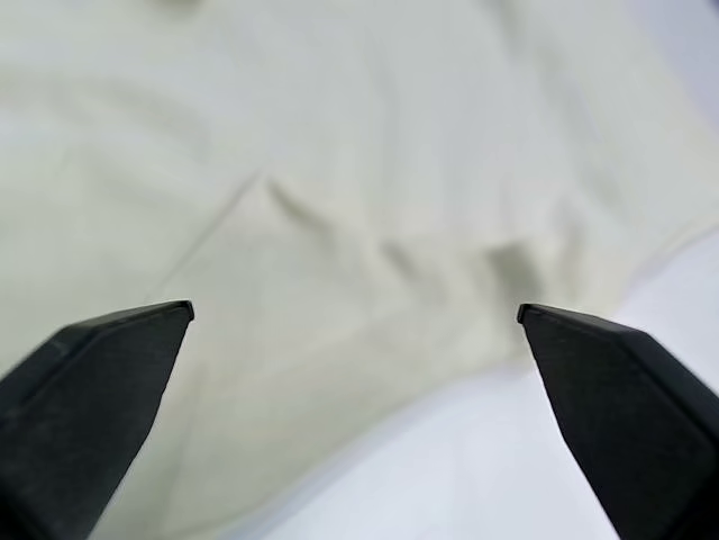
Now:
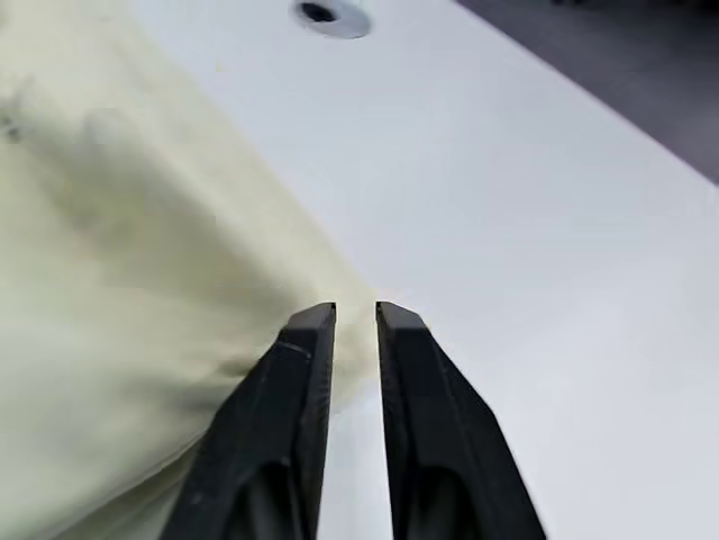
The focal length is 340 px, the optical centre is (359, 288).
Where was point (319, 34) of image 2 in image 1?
out of view
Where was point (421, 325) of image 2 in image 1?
on the gripper
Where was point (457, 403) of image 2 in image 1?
on the gripper
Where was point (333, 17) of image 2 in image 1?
out of view
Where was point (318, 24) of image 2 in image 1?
out of view
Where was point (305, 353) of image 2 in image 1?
on the gripper
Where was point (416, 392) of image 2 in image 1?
on the gripper
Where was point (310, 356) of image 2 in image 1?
on the gripper
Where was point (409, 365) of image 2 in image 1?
on the gripper
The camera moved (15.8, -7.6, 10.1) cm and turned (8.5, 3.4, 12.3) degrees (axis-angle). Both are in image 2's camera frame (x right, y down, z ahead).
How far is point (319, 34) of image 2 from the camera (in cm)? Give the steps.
Match in image 1: out of view, so can't triangulate
Depth by eye: about 23.7 cm
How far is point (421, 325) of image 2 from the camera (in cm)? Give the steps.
Match in image 1: it moves with the camera, so can't triangulate
Depth by eye: about 7.9 cm
